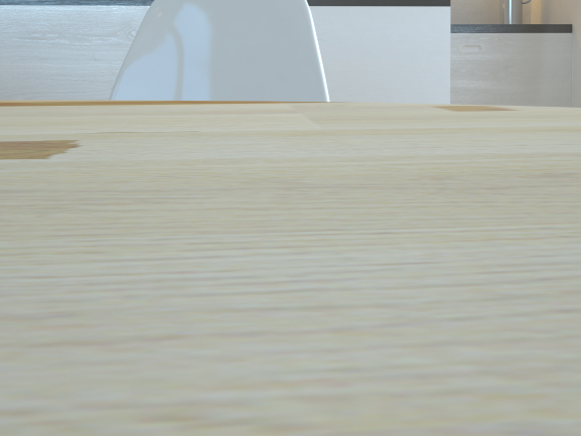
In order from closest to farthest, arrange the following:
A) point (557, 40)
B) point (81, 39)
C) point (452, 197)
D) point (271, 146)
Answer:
point (452, 197) < point (271, 146) < point (81, 39) < point (557, 40)

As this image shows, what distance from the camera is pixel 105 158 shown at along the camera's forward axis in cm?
35

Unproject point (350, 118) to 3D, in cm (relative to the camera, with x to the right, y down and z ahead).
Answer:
(4, -7, 60)

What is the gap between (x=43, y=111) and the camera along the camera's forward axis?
0.74m

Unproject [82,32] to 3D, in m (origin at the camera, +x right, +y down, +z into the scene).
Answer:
(-0.50, -0.45, 2.15)

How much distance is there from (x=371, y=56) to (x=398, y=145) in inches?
72.8

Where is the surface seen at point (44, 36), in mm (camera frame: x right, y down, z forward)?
(-587, -434, 2145)

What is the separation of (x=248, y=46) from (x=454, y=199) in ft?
3.94

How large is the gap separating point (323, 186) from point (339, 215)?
5 centimetres

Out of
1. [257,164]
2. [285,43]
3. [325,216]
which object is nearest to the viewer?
[325,216]

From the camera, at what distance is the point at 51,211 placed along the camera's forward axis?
0.23 metres

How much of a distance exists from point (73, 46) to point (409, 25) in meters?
0.82

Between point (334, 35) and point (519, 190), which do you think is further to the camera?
point (334, 35)

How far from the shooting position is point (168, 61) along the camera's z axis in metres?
1.43

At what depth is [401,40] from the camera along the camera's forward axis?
220 centimetres

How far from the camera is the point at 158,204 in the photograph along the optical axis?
23 cm

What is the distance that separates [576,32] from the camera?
397 cm

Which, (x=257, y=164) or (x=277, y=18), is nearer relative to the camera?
(x=257, y=164)

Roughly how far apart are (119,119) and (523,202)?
0.43 m

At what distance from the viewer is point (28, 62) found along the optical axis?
2.15 m

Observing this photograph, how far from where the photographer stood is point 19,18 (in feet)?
7.00

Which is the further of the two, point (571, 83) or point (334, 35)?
point (571, 83)

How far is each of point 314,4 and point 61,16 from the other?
61cm
